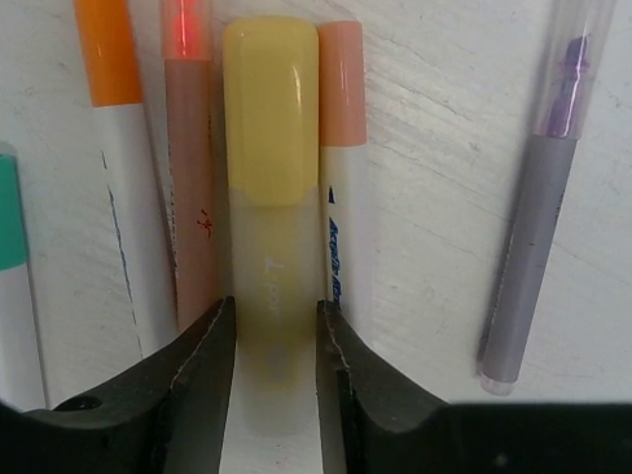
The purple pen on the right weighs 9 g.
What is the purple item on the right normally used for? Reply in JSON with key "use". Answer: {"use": "writing or drawing"}
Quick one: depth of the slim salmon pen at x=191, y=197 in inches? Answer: 5.3
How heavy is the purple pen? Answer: The purple pen weighs 9 g.
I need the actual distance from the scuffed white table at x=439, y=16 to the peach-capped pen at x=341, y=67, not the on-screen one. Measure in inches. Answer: 1.2
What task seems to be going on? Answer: Picking up a marker
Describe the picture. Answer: Several pens and markers in different colours lie on a pale surface, with dark gripper fingers around a thick yellow-topped one.
